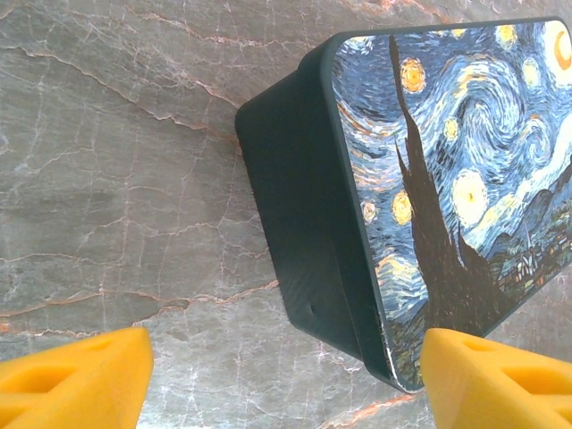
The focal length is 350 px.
1. how far to strafe and how far to raise or lower to aim at the painted tin box at pixel (447, 170)
(in meters) Answer in JSON. Count right and up as positive.
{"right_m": 0.062, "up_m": 0.029}
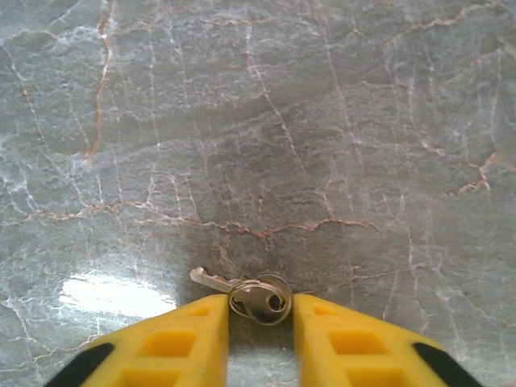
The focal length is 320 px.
2. how far to strafe and how far to raise or lower to aim at the key at pixel (256, 297)
(in meters) Answer in JSON. Positive means right and up.
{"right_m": -0.002, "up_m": 0.005}
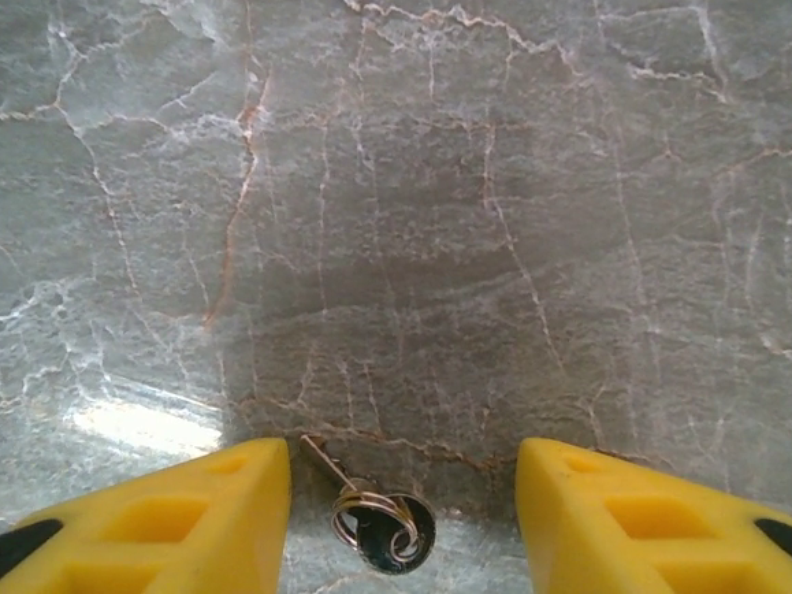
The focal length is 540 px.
3. how far to strafe and how far to raise or lower to aim at the small ringed metal key at pixel (380, 528)
(in meters) Answer in JSON. Count right and up as positive.
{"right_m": -0.004, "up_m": -0.011}
